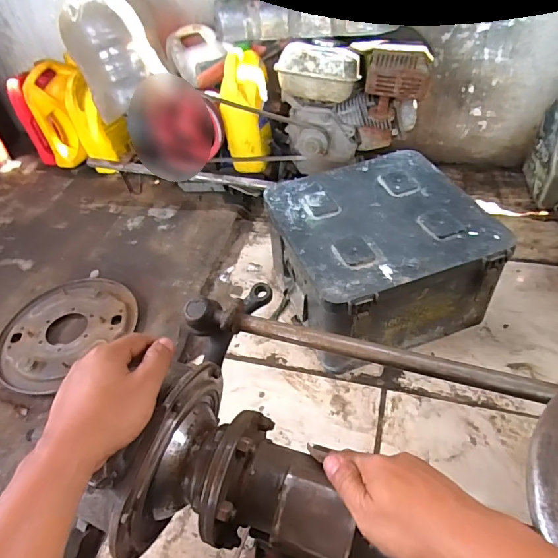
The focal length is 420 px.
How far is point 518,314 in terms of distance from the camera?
2.849 feet

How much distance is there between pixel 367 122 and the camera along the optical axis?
38.66 inches

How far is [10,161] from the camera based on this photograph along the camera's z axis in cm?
136.1

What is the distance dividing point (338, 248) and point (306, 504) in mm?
483

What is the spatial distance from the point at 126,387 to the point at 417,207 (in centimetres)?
66.3

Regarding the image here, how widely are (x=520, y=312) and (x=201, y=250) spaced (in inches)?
28.87

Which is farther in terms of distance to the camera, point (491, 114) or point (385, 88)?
point (491, 114)

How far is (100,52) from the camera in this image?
38.67 inches

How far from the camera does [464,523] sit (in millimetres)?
264

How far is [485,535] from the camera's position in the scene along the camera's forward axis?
0.257 m

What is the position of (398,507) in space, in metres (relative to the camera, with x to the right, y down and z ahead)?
(0.081, 0.156, 0.286)

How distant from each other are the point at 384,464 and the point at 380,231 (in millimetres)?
524

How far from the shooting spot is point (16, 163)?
4.502 ft

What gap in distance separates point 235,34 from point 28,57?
0.674m

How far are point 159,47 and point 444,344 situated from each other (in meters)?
0.977

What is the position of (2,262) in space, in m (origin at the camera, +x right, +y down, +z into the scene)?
(-0.723, -0.044, 1.096)

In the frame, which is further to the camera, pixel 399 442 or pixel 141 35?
pixel 141 35

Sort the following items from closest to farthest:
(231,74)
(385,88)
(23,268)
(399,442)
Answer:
1. (399,442)
2. (385,88)
3. (231,74)
4. (23,268)

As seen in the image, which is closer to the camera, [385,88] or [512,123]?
[385,88]

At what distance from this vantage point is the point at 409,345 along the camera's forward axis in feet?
2.731

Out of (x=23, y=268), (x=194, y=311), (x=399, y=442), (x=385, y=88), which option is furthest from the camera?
(x=23, y=268)

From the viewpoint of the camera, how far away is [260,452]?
40.2cm

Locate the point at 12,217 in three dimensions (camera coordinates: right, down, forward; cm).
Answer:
(-75.5, -17.5, 119.0)
